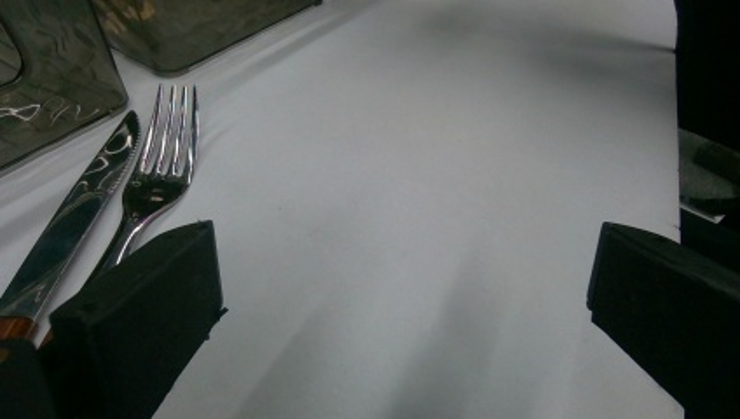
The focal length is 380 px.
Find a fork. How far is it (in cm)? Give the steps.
Location: (161, 178)
Endpoints: (129, 178), (180, 197)
Size in pixels = √((180 − 129)² + (197 − 178)²) = 54 px
True size ≈ 2.3 cm
Depth = focal length × true size / size in pixels = 380 × 2.3 / 54 = 16.2 cm
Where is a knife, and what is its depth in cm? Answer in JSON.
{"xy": [23, 299], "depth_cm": 11.7}
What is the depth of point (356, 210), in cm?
16.6
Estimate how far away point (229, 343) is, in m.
0.123
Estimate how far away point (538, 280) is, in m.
0.158
